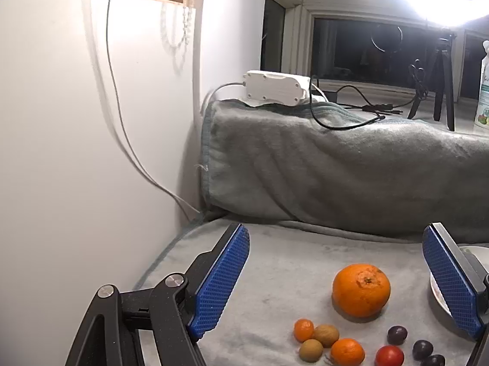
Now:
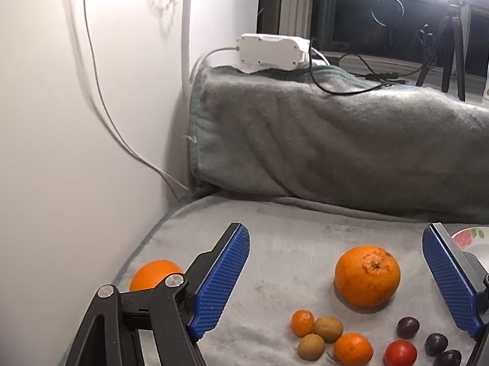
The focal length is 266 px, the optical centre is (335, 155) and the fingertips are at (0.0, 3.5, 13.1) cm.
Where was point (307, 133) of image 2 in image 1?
[308, 165]
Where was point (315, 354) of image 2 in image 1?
[314, 356]
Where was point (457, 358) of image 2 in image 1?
[441, 361]
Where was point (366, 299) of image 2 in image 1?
[360, 310]
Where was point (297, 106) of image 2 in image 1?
[300, 140]
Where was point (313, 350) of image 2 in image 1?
[312, 353]
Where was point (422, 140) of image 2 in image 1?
[412, 169]
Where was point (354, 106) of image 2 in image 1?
[350, 139]
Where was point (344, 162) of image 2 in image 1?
[342, 190]
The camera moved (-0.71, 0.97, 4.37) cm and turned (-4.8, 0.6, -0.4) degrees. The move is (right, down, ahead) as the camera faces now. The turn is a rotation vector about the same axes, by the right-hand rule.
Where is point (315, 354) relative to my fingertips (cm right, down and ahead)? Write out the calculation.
Match in image 1: (314, 356)
Lens distortion: too large to triangulate
Depth by eye ≈ 19.4 cm
Right of the camera ≈ -1.9 cm
Down from the camera ≈ 18.4 cm
Offset = (right, down, depth) - fingertips = (-1.9, 18.4, 19.4) - (0.0, 3.5, 13.1) = (-1.9, 14.9, 6.3) cm
Between the fingers? no
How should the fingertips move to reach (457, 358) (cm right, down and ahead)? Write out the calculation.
Match in image 1: (441, 361)
Lens distortion: too large to triangulate
Depth by eye ≈ 17.6 cm
Right of the camera ≈ 11.5 cm
Down from the camera ≈ 19.2 cm
Offset = (right, down, depth) - fingertips = (11.5, 19.2, 17.6) - (0.0, 3.5, 13.1) = (11.5, 15.7, 4.5) cm
Between the fingers? no
